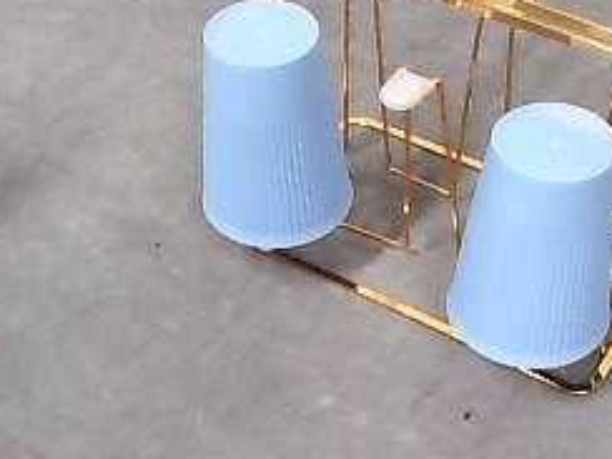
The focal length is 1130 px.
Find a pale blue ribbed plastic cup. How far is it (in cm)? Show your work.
Location: (279, 191)
Opposite edges: (278, 1), (278, 247)
Size in the image = 247 - 1 = 246 px
Physical size ~ 12.1 cm
Distance = focal length * physical size / size in the image = 1130 * 12.1 / 246 = 55.6 cm
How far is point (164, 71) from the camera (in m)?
0.750
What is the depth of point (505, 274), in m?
0.513
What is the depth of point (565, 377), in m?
0.589
